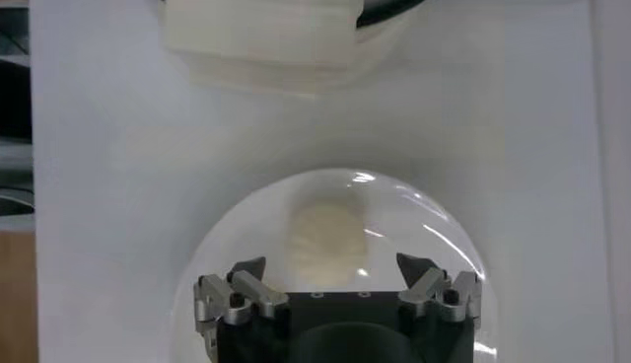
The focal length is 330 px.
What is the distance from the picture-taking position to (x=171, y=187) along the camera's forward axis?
0.31 m

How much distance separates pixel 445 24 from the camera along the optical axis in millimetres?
349

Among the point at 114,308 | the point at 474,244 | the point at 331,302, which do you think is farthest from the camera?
the point at 474,244

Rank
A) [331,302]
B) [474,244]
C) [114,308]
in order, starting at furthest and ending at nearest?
1. [474,244]
2. [114,308]
3. [331,302]

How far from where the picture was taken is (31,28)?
12.26 inches

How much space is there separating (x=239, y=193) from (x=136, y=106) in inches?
5.18

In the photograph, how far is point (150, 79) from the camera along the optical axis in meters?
0.32

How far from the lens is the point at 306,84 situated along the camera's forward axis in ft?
1.09

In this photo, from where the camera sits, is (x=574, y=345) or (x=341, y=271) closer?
(x=341, y=271)

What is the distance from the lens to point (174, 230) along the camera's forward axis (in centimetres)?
31.3

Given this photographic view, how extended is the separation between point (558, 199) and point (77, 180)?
0.50 m

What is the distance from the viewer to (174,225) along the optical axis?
31.3cm

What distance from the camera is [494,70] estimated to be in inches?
13.84

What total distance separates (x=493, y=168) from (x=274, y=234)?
0.795 feet

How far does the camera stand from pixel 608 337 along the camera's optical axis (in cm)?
35.5

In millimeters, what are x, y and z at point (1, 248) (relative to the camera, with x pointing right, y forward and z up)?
(-935, 951, -178)

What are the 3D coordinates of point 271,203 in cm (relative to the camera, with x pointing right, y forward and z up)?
(-4.3, 30.3, -1.5)

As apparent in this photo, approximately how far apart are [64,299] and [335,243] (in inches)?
10.29

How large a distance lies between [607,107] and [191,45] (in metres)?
0.43

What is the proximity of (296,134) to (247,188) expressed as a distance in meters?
0.07

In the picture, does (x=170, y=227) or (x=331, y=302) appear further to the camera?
(x=170, y=227)

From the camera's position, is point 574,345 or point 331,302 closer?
point 331,302

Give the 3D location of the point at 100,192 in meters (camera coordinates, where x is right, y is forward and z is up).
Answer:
(-0.209, 0.309, -0.005)
